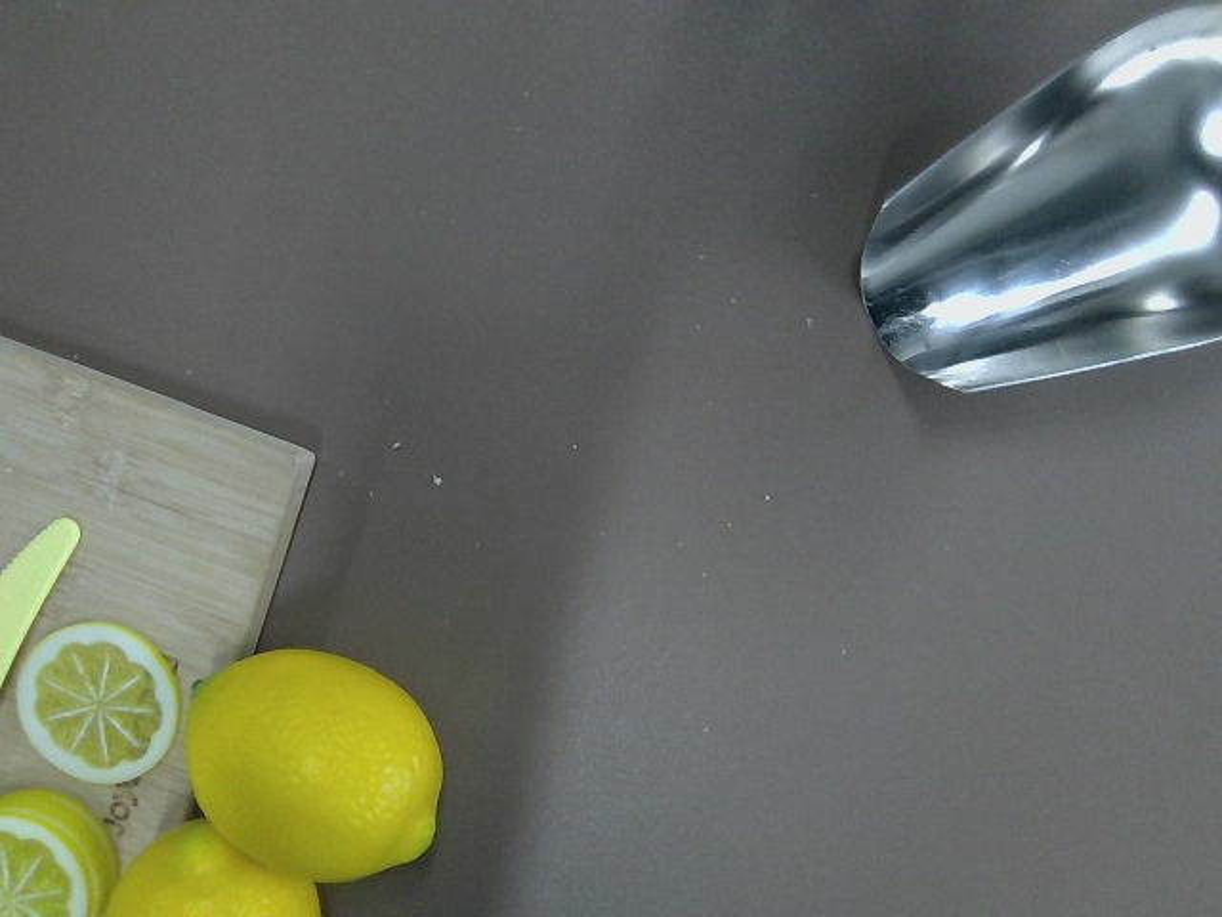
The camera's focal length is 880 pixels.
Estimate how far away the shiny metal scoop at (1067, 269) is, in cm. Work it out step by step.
Physical size ≈ 9.1 cm
Edge pixels: (1029, 94), (1089, 368)
Apparent size = √((1089 - 1029)² + (368 - 94)²) = 280 px
Depth = focal length × physical size / apparent size = 880 × 9.1 / 280 = 28.6 cm
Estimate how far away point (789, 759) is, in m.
0.317
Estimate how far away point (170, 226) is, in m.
0.319
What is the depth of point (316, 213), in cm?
31.5
